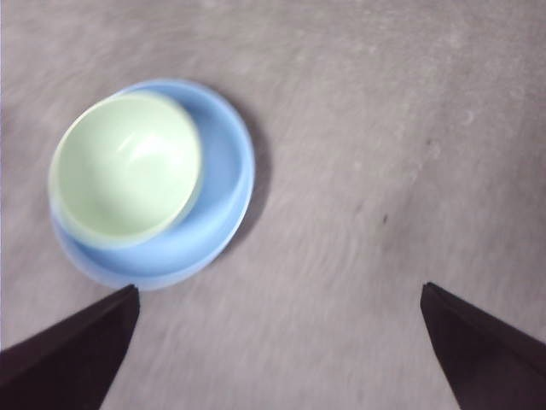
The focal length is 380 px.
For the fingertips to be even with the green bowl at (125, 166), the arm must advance 26.0 cm.
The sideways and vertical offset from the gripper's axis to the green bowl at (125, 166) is 15.0 cm left and 3.0 cm down.
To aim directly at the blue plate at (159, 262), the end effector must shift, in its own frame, down.
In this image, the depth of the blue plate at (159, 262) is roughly 35.2 cm.
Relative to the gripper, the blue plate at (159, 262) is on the left.
